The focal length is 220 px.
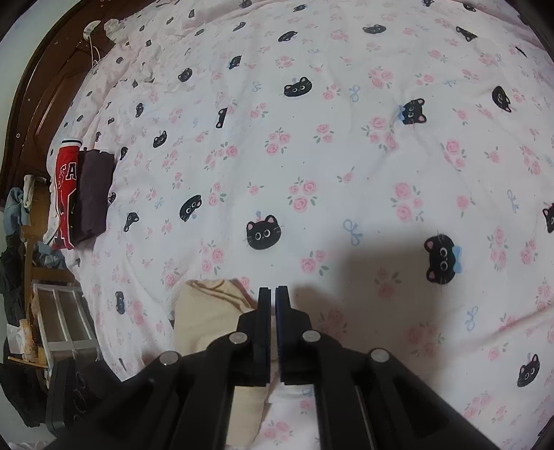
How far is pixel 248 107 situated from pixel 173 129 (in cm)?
13.9

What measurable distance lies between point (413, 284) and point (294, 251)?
0.308ft

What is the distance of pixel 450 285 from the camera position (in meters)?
0.117

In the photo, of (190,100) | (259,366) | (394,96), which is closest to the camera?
(259,366)

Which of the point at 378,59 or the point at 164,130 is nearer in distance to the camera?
the point at 378,59

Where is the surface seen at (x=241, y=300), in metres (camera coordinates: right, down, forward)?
(-0.027, 0.058, 0.163)

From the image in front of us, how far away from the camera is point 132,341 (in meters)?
0.222

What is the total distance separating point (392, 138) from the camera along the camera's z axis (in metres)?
0.155

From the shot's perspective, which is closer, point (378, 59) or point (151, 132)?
point (378, 59)

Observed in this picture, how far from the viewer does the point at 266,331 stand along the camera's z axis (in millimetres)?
85

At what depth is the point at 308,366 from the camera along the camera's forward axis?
0.069 m

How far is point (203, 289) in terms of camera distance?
0.169 metres

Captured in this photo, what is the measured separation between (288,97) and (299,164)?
0.087 m

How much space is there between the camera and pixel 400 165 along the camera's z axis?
5.86 inches

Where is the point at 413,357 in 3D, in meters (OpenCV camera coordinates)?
(0.098, 0.092, 0.115)

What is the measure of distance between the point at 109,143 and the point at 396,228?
0.593m

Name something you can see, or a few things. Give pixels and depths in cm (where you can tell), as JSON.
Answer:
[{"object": "wooden headboard", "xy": [33, 111]}, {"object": "garment", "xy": [207, 318], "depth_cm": 15.6}]

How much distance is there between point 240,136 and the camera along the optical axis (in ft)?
0.726
